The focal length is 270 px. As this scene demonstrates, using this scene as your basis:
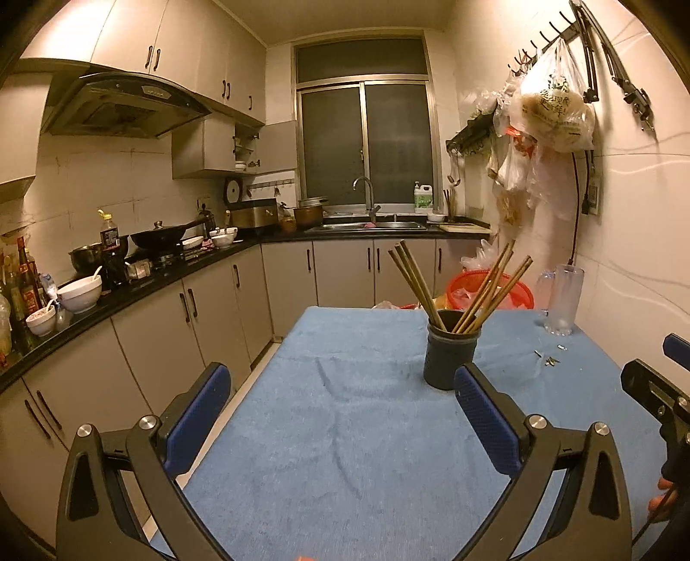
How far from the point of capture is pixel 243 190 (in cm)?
206.4

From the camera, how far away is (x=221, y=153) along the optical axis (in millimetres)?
1480

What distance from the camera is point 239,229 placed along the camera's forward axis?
1.609 meters

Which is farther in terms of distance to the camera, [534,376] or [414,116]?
[414,116]

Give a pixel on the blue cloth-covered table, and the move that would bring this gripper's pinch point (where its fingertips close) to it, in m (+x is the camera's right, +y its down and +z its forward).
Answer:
(345, 432), offset (0.003, 0.146, 0.167)

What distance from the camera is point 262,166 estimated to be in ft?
6.544

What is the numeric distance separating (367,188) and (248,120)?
1.117m

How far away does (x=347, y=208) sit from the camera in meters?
2.125

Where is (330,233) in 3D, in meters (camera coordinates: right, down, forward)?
(-0.078, -0.323, 1.567)

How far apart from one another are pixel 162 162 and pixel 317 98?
4.454 feet

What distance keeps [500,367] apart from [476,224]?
1.479m

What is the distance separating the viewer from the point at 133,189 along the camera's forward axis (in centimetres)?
108.1

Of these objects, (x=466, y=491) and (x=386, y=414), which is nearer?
(x=466, y=491)

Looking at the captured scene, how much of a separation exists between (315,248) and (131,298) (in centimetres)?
110.7

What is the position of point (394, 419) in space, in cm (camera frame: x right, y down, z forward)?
(6.7, 17.3, 31.4)

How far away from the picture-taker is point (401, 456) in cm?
25.3

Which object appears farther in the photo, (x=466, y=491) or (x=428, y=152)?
(x=428, y=152)

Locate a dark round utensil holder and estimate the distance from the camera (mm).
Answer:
(451, 355), 339 mm

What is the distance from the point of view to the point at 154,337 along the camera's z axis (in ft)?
2.575
